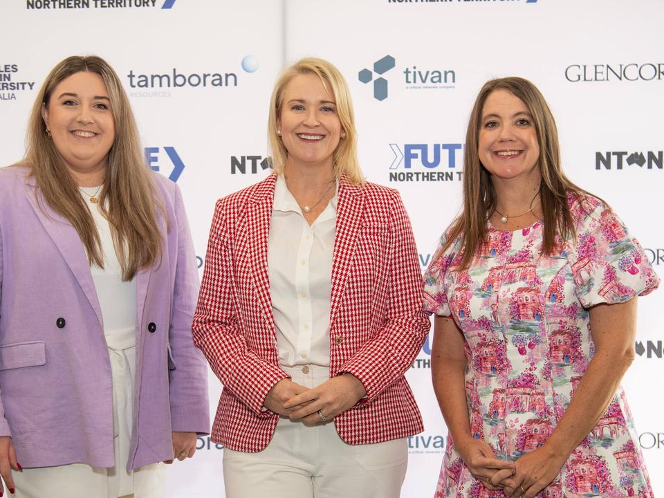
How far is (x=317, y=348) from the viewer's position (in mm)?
2035

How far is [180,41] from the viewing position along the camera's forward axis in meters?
3.87

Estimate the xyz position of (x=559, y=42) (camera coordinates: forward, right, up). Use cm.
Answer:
(389, 126, 115)

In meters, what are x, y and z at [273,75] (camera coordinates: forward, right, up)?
(3.86, -0.33, 0.97)

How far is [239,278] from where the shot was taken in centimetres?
208

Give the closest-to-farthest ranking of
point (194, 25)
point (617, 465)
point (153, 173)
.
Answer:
point (617, 465)
point (153, 173)
point (194, 25)

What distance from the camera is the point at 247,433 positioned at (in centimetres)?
204

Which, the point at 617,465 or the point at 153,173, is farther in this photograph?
the point at 153,173

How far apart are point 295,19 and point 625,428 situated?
2.79m

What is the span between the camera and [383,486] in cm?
205

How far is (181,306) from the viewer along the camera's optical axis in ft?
7.87

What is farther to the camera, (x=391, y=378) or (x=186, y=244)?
(x=186, y=244)

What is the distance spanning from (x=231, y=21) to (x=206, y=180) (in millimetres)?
897

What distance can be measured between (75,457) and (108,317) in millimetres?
425

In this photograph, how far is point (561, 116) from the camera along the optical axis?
3904 mm

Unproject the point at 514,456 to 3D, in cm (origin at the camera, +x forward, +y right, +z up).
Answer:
(198, 51, -59)

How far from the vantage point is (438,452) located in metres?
3.94

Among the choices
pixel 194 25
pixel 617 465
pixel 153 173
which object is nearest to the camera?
pixel 617 465

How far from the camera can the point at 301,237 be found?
2133 mm

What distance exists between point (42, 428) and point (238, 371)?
622 mm

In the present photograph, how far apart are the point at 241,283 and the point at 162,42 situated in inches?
90.7

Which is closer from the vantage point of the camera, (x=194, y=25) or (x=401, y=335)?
(x=401, y=335)

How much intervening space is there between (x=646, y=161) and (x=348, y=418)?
271 cm
